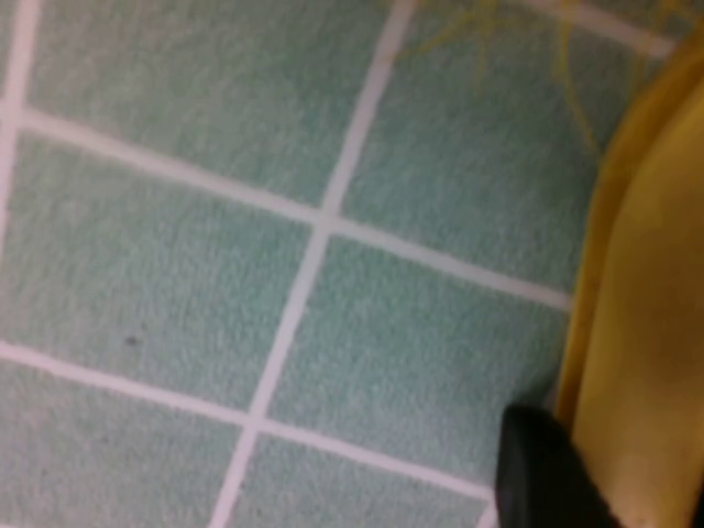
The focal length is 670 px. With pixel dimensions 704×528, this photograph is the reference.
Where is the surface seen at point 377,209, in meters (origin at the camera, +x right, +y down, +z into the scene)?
(0.004, -0.011, 0.105)

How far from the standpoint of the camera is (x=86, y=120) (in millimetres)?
100

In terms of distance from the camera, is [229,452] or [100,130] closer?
[100,130]

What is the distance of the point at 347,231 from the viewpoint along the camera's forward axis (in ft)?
0.351

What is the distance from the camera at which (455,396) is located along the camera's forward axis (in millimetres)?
118

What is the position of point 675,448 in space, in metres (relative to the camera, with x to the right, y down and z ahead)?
(0.052, 0.027, 0.107)

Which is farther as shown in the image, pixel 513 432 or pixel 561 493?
pixel 513 432

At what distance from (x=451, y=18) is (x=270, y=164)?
34 mm

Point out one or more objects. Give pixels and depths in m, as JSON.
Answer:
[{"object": "brush handle", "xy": [649, 363], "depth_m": 0.104}]

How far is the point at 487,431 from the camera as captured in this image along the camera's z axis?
121 mm

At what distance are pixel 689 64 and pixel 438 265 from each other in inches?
1.81

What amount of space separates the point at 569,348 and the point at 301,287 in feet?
0.151

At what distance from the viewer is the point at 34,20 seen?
95 millimetres

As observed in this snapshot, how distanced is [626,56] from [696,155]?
1.7cm

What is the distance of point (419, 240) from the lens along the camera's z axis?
10.7 centimetres

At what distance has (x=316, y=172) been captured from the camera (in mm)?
103

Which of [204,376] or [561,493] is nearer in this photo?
[561,493]

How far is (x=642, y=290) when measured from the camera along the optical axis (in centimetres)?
10.2
